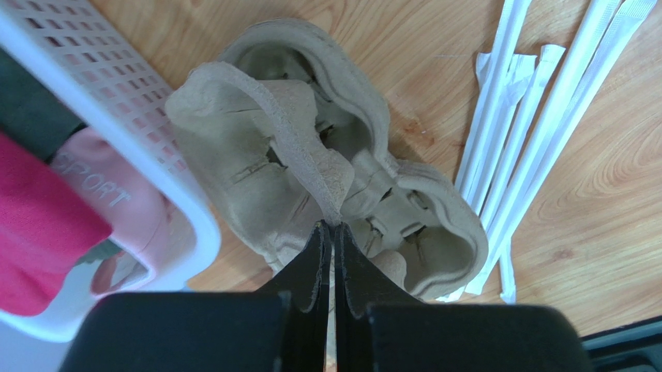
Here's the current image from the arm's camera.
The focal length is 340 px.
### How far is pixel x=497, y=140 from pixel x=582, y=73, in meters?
0.059 meters.

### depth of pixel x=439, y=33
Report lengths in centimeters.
20.5 centimeters.

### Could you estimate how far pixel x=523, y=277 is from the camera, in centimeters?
30.4 centimeters.

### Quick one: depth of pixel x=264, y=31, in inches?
6.3 inches.

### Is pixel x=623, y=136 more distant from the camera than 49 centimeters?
No.

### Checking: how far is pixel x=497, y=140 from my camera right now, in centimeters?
22.6 centimeters.

